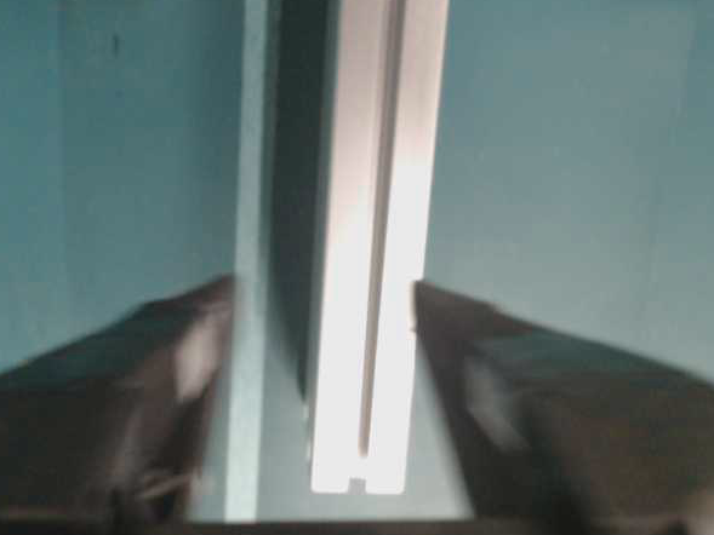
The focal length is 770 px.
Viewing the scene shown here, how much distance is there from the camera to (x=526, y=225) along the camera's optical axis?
0.967 feet

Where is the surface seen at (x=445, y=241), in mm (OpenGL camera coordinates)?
(34, 10, -294)

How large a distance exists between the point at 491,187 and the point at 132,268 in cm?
13.8

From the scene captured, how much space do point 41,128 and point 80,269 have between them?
5.3 centimetres

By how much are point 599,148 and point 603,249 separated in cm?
4.0

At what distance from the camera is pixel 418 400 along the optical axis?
309mm

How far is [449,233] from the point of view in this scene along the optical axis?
0.962 ft

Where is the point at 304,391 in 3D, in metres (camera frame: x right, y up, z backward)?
(-0.021, -0.049, -0.305)

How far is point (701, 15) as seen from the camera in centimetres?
27.9

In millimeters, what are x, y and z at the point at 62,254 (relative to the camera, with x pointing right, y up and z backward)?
(-109, 5, -284)

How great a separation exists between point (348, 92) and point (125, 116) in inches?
3.42

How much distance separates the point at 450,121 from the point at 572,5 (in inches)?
2.33

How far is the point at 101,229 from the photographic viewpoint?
0.283 metres

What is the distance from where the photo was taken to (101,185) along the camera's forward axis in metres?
0.278

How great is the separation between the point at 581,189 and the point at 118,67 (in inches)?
6.89

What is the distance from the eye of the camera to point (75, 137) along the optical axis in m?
0.273

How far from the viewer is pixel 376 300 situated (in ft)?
0.844

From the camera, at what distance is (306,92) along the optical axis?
27.5cm
